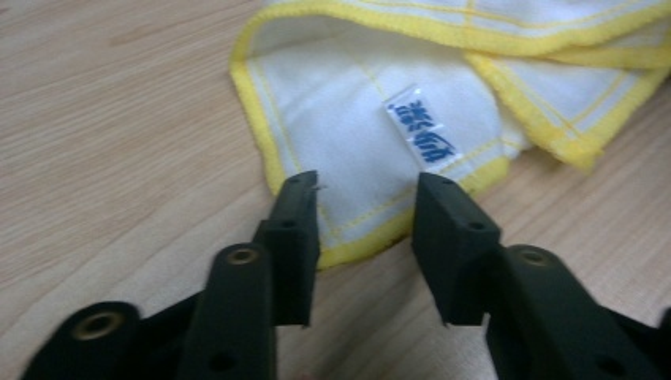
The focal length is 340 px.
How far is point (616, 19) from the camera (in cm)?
11.6
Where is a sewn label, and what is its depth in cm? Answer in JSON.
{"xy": [424, 133], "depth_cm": 10.6}
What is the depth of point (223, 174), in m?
0.123
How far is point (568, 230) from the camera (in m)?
0.111
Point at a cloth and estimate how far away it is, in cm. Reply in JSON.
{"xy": [385, 83], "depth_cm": 12.0}
